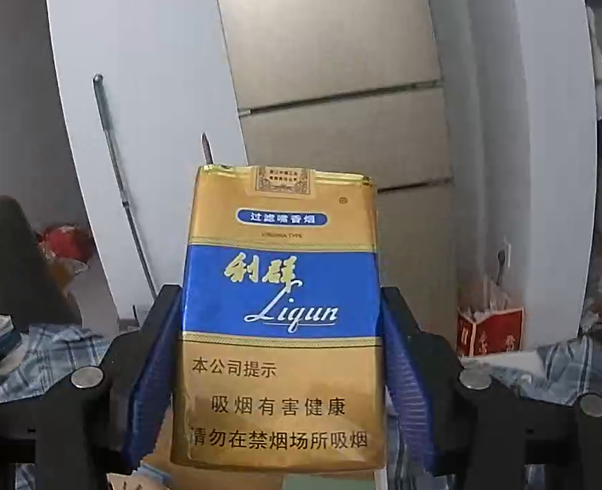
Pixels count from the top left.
what depth is the spot at pixel column 95, row 191 at
Answer in metres. A rough figure will do. Leave out the unit.
1.72
what depth is the spot at pixel column 47, row 181 at
Answer in metres. A rough figure will do. Leave out the unit.
2.93
what depth is the spot at pixel column 334, row 169 at
Answer in metres. A rough figure will do. Leave out the unit.
1.07
